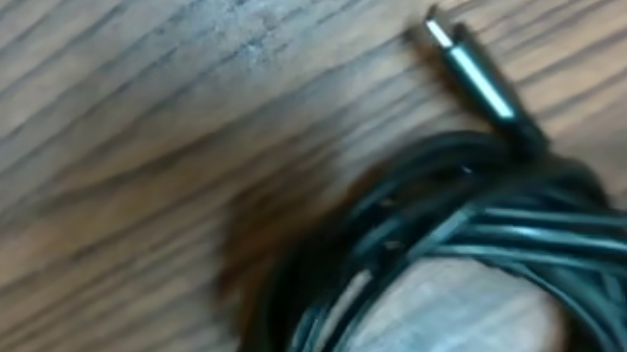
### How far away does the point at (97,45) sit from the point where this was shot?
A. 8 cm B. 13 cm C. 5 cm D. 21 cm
B

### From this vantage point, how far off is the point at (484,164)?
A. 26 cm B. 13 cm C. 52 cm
B

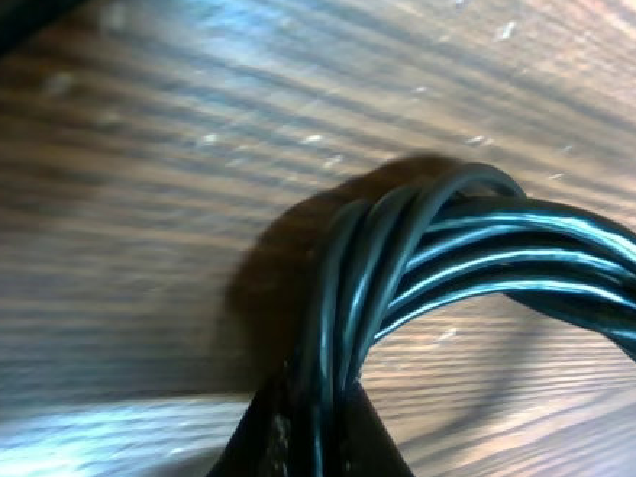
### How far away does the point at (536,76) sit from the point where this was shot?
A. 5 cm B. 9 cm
B

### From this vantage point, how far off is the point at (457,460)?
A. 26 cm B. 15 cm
B

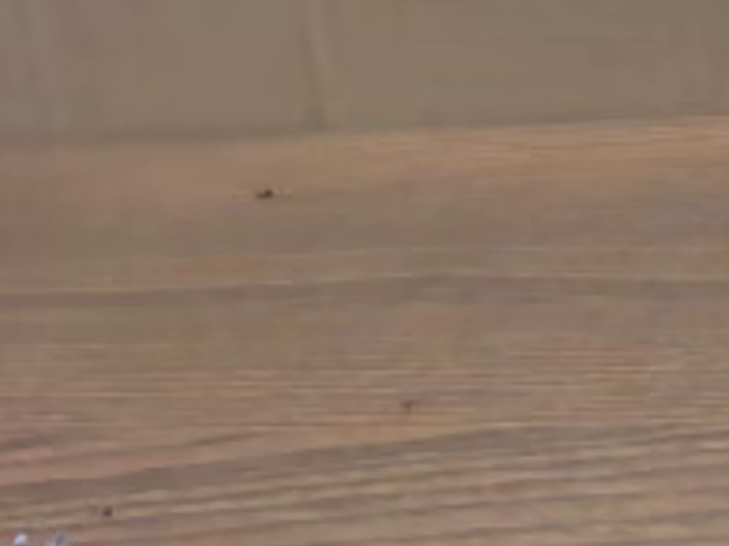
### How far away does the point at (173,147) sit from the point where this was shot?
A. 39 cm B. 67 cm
B

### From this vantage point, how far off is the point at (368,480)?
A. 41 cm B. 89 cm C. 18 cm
A

